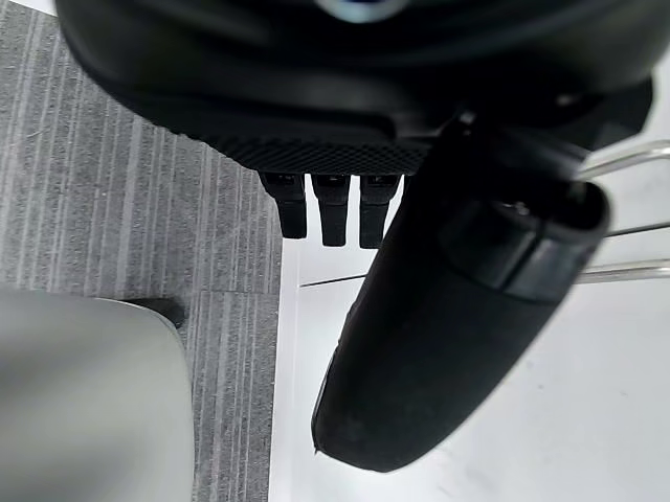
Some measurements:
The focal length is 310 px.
Next: depth of point [147, 211] minus depth of point [507, 478]. (in inches) Roughly is fine.
~13 in

how far point [58, 133] from point [292, 471]
(in inches) Roughly is fine.
~27 in

Using depth, how far is point [184, 95] from point [147, 211], in inches? Roughly is fine.
~24 in

Estimate the distance from the camera to point [292, 471]. (in inches) Roughly is fine.
~21 in

Between point [615, 464] and point [507, 478], how far is it, in inches? Roughly is fine.
~3 in

Quick one: depth of point [184, 95], in inches? Roughly is fine.
~2 in

what depth is point [615, 464] at
(in inches) Roughly is fine.
~7 in

What is the depth value of point [615, 354], in inches? Roughly is fine.
~7 in

